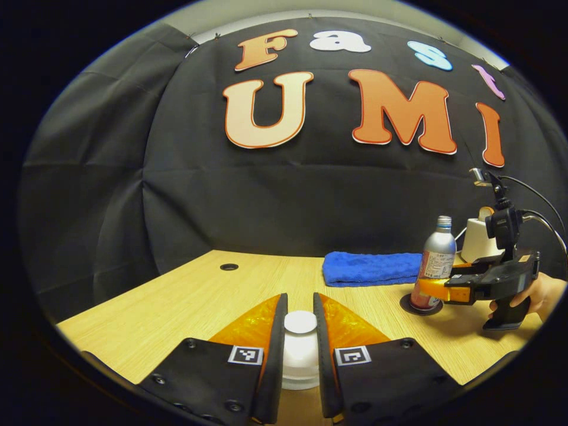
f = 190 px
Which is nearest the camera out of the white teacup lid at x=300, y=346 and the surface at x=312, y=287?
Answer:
Pretty sure it's the white teacup lid at x=300, y=346.
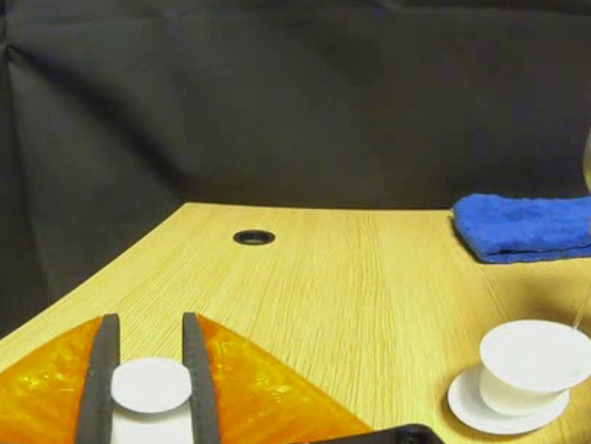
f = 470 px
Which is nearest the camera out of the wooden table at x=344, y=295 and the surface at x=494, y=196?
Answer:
Pretty sure it's the wooden table at x=344, y=295.
